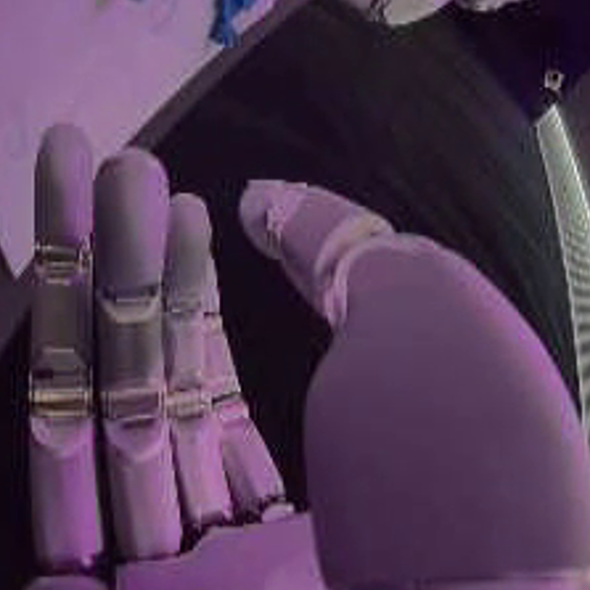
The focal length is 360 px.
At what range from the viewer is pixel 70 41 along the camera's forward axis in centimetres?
13.2

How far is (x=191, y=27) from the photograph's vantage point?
0.25m

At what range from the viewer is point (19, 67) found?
110 millimetres

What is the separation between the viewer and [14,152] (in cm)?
13.7

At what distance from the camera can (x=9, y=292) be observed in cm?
20.4

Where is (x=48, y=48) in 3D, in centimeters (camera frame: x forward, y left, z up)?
(12.1, 10.8, 8.8)

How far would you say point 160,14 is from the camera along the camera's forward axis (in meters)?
0.20

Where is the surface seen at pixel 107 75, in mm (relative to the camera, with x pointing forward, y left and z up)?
(181, 111, 105)

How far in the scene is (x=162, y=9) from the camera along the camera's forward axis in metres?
0.19

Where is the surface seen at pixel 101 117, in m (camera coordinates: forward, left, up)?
(0.203, 0.126, 0.094)

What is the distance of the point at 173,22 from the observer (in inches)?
8.54

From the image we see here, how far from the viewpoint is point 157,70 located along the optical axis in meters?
0.24
